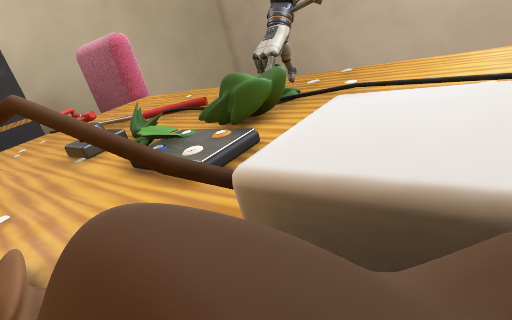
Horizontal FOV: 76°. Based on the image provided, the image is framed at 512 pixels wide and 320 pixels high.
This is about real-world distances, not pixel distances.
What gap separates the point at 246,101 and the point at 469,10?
85.48 inches

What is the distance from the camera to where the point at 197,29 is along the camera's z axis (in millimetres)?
3108

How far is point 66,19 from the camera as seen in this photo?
2.266 m

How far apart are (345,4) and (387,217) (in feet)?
9.217

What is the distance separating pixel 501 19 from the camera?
2037 millimetres

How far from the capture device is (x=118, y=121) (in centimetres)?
111.0

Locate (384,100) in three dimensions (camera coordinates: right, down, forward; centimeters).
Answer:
(8.5, -3.9, 21.7)

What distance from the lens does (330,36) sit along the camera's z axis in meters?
2.753

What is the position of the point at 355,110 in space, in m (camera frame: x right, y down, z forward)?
(0.065, -0.032, 0.214)

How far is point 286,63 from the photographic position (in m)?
0.813

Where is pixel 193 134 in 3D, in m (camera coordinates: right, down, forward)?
(-0.122, -0.050, 0.638)

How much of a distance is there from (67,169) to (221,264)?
2.738 ft

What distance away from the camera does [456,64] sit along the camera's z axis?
71.0 centimetres

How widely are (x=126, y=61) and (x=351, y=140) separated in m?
1.706

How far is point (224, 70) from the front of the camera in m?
3.395

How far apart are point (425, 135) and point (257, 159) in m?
0.083

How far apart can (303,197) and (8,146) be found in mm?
1822

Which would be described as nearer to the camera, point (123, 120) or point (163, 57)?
point (123, 120)

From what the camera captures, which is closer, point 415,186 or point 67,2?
point 415,186

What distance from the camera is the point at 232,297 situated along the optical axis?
4.1cm

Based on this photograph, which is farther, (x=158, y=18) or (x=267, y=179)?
(x=158, y=18)

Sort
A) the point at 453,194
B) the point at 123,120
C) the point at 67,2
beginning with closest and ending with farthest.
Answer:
the point at 453,194 < the point at 123,120 < the point at 67,2

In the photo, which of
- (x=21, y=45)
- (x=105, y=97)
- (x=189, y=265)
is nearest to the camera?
(x=189, y=265)
